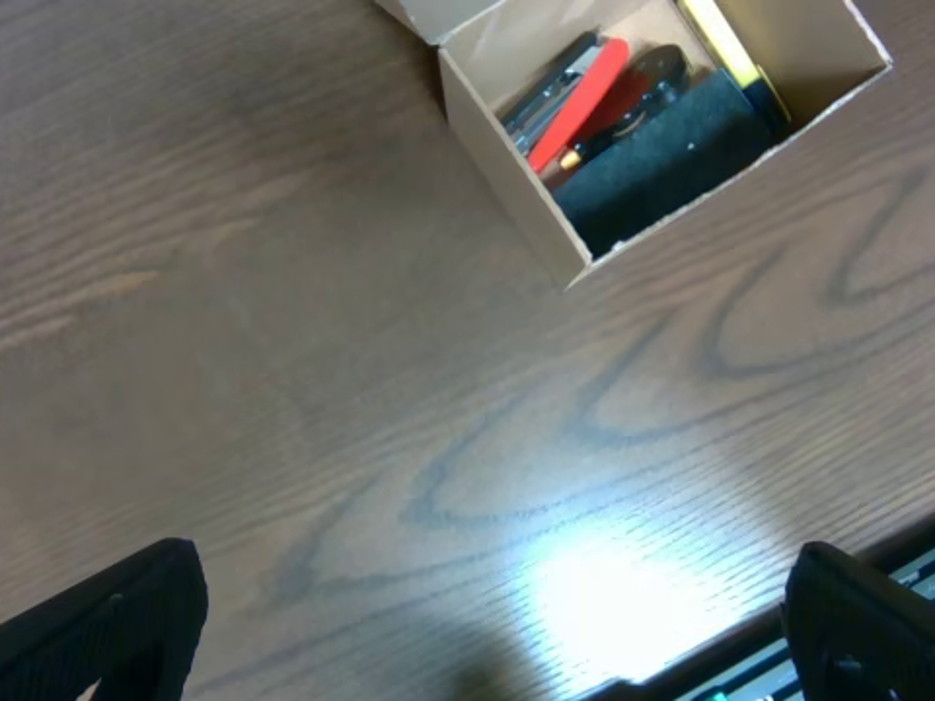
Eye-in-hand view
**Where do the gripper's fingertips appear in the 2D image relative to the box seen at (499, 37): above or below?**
below

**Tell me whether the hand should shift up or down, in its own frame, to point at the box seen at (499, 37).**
up

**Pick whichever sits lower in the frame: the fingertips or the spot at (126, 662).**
the spot at (126, 662)

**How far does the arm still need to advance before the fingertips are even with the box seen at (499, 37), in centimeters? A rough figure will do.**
32 cm

